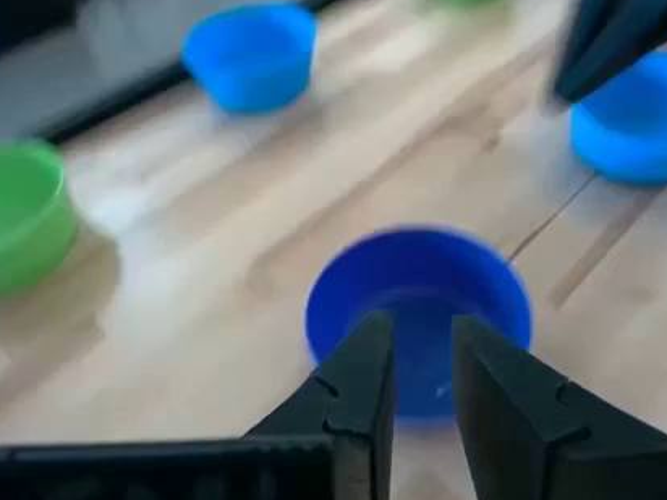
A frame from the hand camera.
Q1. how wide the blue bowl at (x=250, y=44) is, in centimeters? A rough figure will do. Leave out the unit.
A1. 11

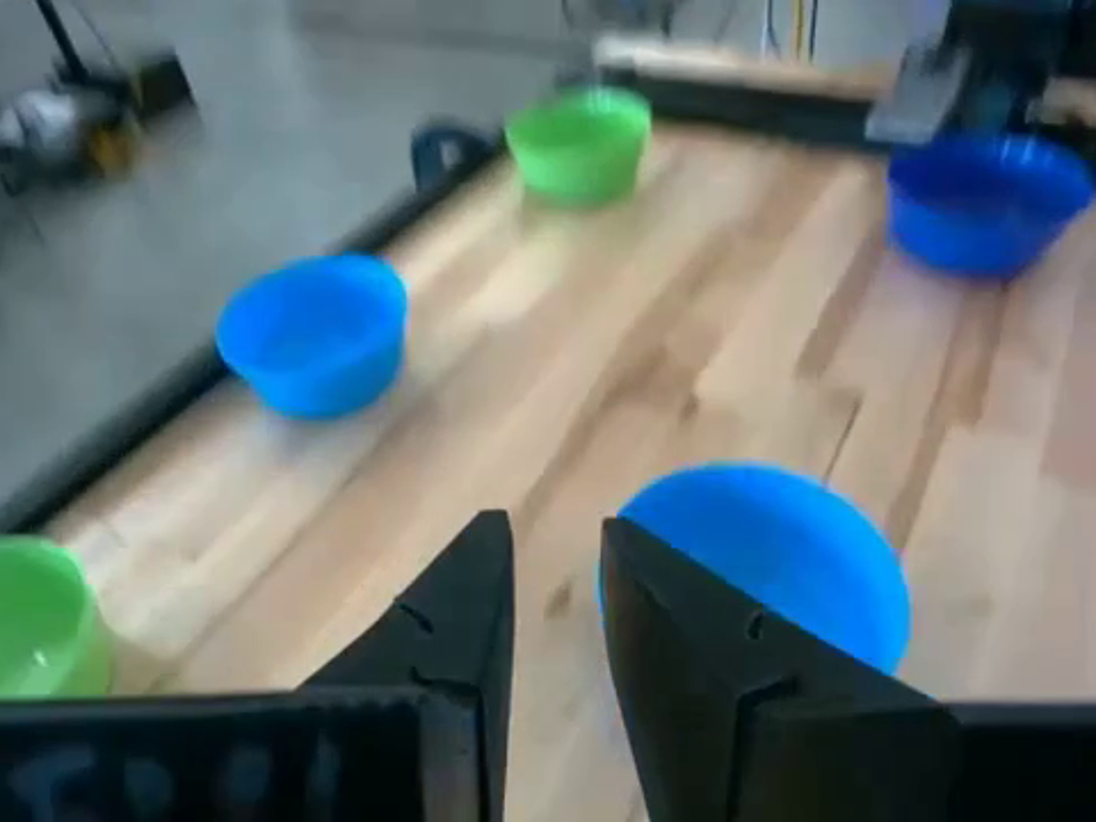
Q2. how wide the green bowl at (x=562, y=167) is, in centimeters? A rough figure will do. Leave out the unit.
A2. 11

